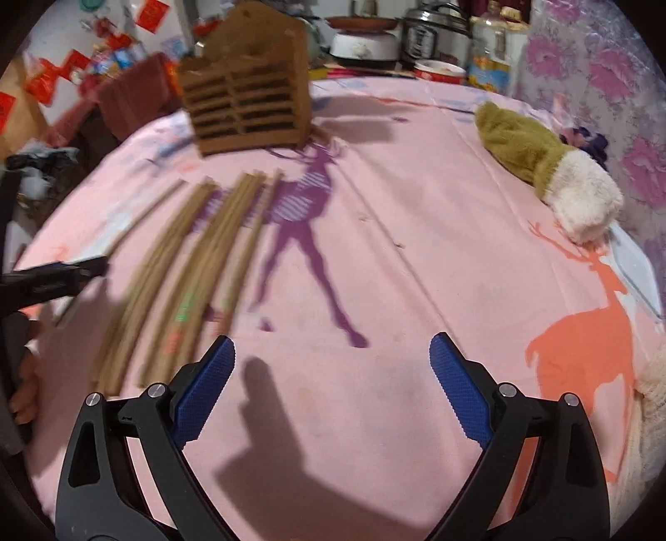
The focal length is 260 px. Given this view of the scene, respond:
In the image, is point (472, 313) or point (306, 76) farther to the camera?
point (306, 76)

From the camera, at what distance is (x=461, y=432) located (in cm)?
9.1

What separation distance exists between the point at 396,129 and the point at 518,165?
0.504 ft

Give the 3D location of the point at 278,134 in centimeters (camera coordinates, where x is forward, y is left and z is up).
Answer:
(25.4, 6.1, 14.6)

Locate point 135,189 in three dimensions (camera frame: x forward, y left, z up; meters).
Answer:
(0.262, 0.270, 0.105)

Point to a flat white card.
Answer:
(637, 266)

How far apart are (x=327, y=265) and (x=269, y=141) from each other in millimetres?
187

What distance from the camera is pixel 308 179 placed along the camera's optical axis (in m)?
0.220

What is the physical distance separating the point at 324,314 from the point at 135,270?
16.9 cm

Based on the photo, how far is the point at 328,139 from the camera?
0.268 metres

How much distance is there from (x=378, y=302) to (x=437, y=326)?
0.117 feet

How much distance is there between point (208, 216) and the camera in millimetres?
203

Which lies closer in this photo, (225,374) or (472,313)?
(225,374)

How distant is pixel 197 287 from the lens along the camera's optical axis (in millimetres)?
154

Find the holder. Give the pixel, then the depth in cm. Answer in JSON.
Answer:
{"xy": [245, 83], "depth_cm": 20.6}

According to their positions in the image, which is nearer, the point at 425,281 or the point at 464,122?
the point at 425,281

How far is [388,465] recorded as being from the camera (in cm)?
8.7

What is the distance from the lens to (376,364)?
0.392 feet

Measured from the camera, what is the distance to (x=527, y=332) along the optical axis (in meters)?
0.117
